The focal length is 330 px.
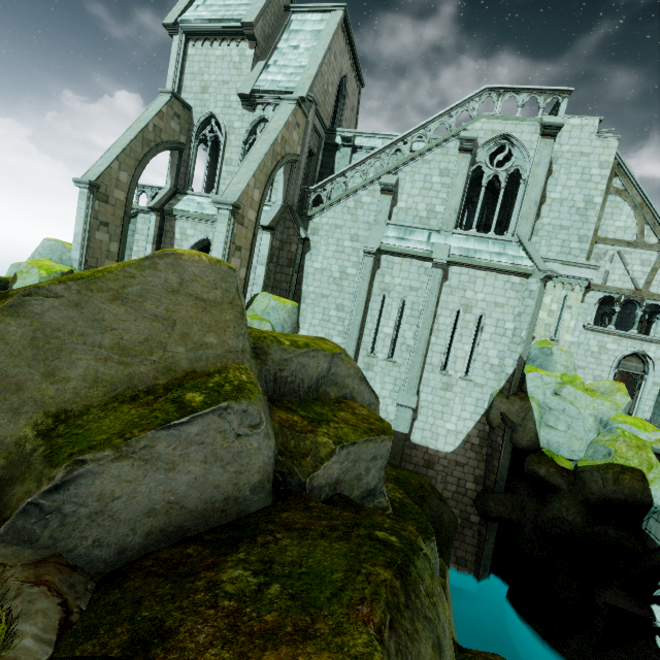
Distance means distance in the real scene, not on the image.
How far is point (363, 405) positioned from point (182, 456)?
4.75m

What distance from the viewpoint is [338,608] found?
2.56 metres

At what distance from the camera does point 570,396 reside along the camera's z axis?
13094mm

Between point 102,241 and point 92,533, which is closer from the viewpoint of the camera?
point 92,533

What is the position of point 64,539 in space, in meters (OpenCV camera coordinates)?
(-2.58, 2.04, 3.21)

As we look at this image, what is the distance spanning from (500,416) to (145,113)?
22.0 metres

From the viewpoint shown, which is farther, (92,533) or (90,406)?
(90,406)

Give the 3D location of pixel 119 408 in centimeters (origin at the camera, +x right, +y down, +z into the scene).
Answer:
(-266, 100, 416)

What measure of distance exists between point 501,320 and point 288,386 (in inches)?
446

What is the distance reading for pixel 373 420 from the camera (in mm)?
7125

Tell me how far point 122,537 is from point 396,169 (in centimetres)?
1710

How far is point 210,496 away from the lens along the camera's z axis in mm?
4145

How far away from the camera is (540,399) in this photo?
13.9 m

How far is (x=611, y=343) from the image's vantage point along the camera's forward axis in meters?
17.0

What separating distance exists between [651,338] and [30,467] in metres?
23.0

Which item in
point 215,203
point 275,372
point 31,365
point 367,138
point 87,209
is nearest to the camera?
point 31,365

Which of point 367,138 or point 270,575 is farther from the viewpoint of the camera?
point 367,138

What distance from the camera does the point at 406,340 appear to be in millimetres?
15508

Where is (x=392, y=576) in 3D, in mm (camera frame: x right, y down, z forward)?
(577, 2283, 3051)

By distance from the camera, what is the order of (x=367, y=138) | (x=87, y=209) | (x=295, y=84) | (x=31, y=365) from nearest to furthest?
(x=31, y=365) < (x=87, y=209) < (x=295, y=84) < (x=367, y=138)

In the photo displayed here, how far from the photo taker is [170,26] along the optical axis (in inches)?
695

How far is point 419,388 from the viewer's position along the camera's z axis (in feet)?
50.6

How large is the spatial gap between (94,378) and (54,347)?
2.02 feet
